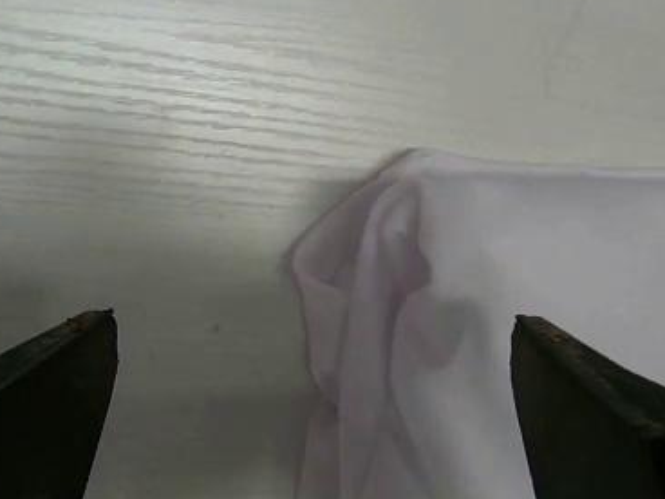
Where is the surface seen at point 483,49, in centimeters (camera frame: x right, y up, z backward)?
(4.9, 6.5, -23.0)

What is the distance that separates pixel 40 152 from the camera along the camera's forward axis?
19.3 centimetres

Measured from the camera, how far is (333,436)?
233 millimetres

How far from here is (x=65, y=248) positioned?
0.199m

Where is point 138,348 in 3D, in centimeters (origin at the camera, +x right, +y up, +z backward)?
(-5.7, -2.9, -20.9)

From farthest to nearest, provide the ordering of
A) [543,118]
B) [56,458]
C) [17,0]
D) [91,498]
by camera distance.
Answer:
[543,118] → [91,498] → [17,0] → [56,458]

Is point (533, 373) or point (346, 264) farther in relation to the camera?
point (346, 264)

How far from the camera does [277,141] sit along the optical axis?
0.700 feet

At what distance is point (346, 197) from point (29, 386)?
0.129 meters

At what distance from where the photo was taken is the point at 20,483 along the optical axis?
107 mm

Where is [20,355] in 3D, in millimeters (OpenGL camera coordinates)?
(-51, -17, -116)

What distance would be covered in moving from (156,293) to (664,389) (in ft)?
0.480

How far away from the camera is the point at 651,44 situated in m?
0.250

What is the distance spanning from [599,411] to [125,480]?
0.524 feet

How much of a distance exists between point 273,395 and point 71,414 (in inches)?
4.04

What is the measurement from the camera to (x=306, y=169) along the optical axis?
0.217 meters

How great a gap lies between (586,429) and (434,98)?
0.476 ft

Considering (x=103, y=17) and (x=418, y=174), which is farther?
(x=418, y=174)

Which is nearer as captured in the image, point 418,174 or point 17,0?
point 17,0

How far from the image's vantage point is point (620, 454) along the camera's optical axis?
9.1 centimetres

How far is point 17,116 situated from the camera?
190mm

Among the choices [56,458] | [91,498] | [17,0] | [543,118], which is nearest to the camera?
[56,458]

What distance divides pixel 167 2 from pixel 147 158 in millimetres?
44
